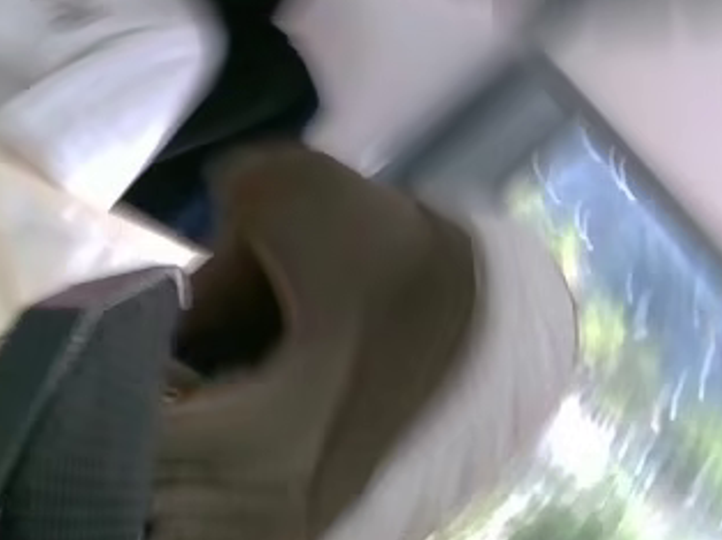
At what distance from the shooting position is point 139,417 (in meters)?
0.088

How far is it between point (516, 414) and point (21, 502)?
0.794 ft

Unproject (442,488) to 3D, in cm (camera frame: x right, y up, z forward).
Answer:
(2.7, -7.0, 28.9)

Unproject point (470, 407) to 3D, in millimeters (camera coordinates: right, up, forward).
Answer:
(34, -42, 274)

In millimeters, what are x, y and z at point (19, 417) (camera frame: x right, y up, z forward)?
(-25, -11, 67)

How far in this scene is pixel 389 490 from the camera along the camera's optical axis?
10.84 inches

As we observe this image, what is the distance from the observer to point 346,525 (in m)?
0.274

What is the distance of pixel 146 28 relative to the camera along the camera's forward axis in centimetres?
94.2

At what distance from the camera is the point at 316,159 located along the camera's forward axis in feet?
0.859

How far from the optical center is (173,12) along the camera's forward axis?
948 mm

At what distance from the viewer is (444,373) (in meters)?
0.260

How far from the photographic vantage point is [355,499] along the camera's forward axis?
27.1 centimetres

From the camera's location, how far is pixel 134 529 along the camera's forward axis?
0.283ft

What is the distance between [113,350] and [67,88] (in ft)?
2.991
